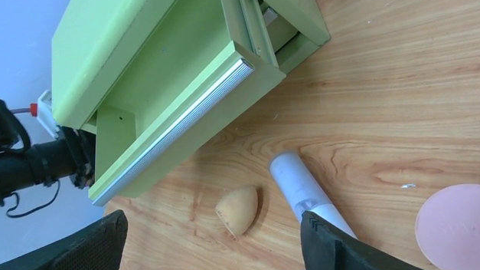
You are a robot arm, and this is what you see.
In a right-to-left scan of the image, is the pink round disc met after or before the midpoint?
1: after
2: before
2: before

To nest the pink round disc onto the white tube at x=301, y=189, which horizontal direction must the pink round disc move as the camera sees it: right or left?
1: left
2: right
1: left

